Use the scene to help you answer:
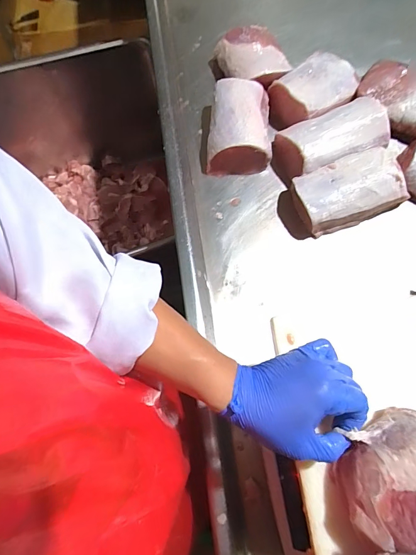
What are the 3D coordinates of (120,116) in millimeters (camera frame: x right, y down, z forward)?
(-321, -591, 1317)

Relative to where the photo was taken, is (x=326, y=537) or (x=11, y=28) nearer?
(x=326, y=537)

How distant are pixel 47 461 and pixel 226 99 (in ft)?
2.105

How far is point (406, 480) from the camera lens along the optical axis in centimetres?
28.9

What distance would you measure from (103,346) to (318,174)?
474 mm

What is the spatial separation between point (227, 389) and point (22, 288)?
188mm

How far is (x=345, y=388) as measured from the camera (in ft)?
1.026

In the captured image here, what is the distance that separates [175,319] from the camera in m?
0.346

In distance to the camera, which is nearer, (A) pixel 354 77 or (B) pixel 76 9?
(A) pixel 354 77

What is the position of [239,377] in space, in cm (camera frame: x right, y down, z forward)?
(2.8, 9.1, 32.9)

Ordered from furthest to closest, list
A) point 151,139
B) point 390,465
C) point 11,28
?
point 11,28 → point 151,139 → point 390,465

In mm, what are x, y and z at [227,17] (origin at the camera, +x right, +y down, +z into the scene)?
(46, -616, 855)

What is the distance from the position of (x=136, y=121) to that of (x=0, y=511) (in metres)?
1.367

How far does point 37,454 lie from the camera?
19.6 centimetres

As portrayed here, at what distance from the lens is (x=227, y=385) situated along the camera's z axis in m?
0.322

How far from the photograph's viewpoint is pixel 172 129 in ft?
2.255

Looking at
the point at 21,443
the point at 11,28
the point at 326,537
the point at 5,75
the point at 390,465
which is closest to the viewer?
the point at 21,443

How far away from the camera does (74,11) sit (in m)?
2.124

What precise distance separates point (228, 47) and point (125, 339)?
0.673 m

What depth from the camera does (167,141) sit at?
2.231 feet

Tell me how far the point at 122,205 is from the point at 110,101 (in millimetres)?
354

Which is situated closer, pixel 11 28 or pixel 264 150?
pixel 264 150

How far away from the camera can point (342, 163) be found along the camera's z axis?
1.996 ft
